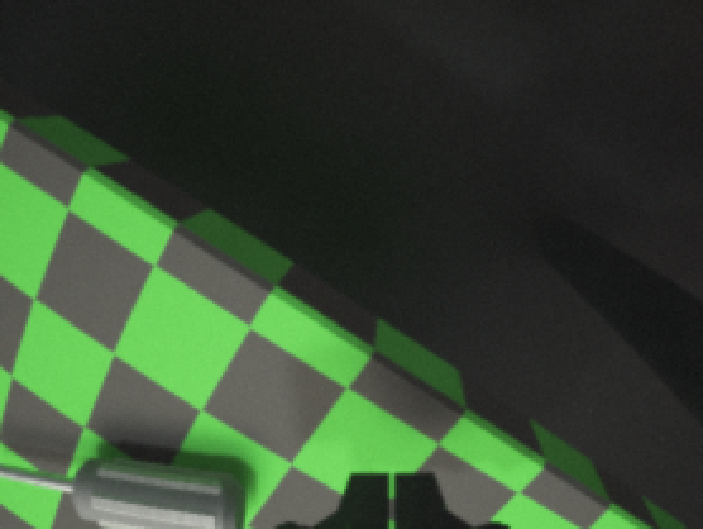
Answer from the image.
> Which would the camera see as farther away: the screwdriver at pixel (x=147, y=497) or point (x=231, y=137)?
point (x=231, y=137)
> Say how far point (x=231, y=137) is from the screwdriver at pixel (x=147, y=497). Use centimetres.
about 88.1 cm
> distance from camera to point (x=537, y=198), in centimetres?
about 93.6 cm
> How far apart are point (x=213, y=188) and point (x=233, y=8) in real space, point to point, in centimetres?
about 33.0 cm
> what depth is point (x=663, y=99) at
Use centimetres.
about 86.7 cm
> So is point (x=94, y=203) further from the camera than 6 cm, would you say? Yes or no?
yes
